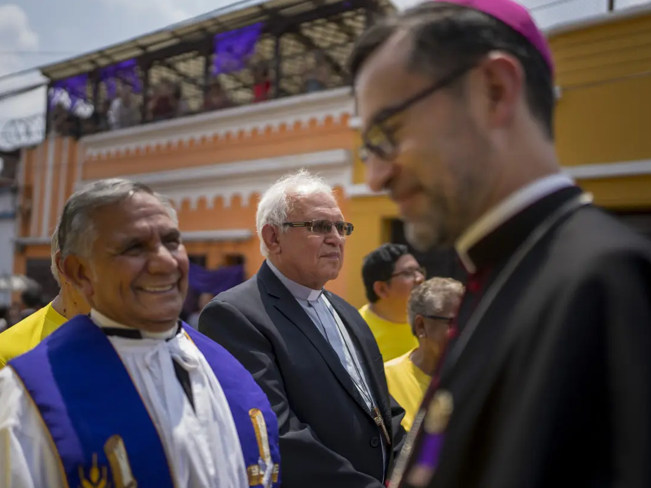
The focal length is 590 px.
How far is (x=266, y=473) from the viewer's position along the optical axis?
1831 mm

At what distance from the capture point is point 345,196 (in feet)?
30.2

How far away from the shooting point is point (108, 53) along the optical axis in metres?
13.5

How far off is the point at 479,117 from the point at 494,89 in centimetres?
5

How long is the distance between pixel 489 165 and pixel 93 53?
14.4m

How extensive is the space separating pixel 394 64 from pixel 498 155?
0.80ft

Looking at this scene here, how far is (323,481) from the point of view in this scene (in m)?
2.13

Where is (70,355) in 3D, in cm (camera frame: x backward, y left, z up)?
(-164, 71, -31)

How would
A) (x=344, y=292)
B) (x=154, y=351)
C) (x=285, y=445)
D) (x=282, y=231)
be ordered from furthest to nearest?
(x=344, y=292) > (x=282, y=231) > (x=285, y=445) > (x=154, y=351)

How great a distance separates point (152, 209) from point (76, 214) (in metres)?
0.21

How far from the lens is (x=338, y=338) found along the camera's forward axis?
106 inches

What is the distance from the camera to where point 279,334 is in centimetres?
237

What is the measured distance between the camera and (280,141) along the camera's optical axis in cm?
1015

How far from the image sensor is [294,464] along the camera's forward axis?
2126 mm

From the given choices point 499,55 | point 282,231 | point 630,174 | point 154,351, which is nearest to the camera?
point 499,55

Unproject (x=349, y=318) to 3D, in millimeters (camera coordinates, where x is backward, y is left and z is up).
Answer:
(-2812, -114, -351)

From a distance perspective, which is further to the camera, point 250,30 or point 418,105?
point 250,30

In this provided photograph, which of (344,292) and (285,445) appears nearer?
(285,445)

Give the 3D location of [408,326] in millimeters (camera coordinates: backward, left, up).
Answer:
(-4277, -599, -595)

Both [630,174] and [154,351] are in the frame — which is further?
[630,174]

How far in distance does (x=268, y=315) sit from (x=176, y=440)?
857 mm

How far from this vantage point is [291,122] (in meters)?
10.0

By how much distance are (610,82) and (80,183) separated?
11.4 m
